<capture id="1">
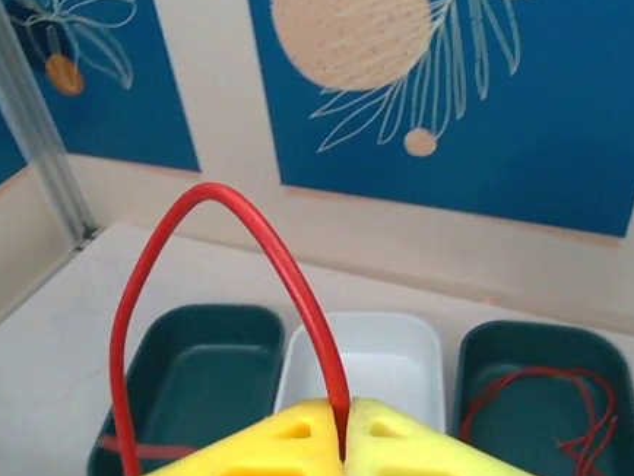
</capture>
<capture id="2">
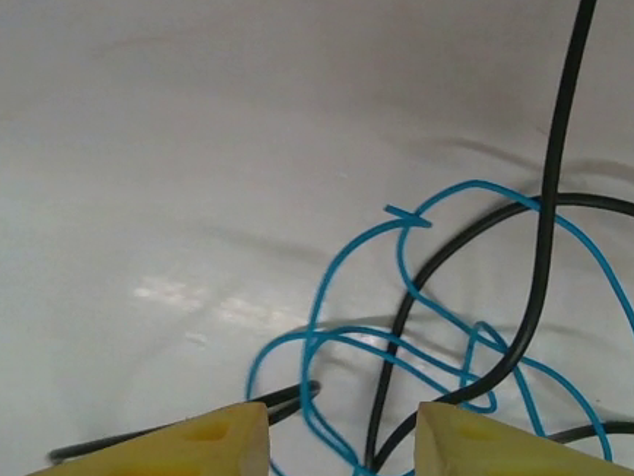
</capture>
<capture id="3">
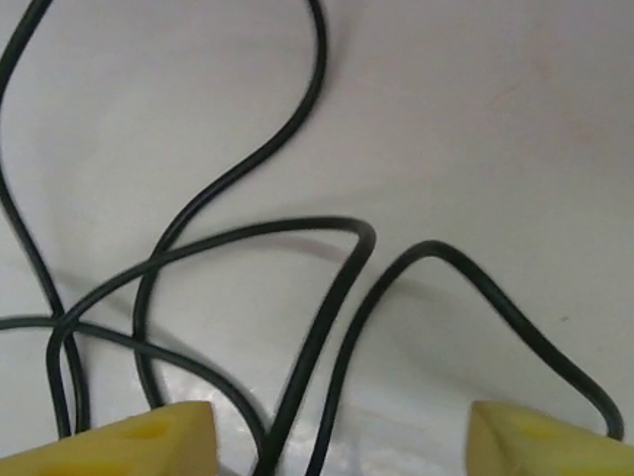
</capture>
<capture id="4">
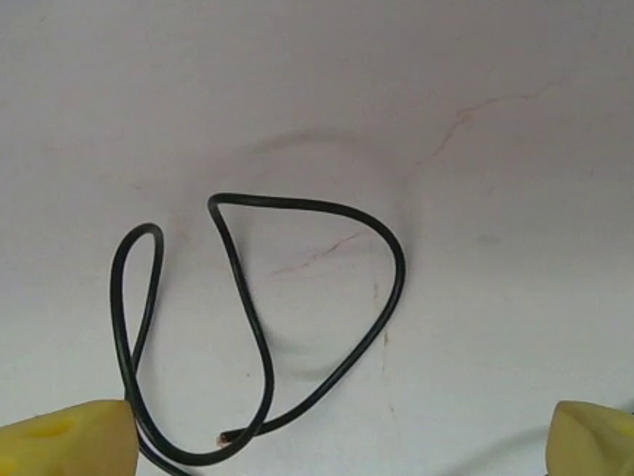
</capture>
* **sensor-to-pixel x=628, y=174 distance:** 164 millimeters
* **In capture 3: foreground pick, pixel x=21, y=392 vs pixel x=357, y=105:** pixel x=357, y=105
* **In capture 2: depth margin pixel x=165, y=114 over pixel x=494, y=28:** 21 millimeters
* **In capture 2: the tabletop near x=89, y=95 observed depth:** 158 millimeters
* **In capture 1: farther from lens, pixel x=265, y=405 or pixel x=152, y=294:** pixel x=152, y=294
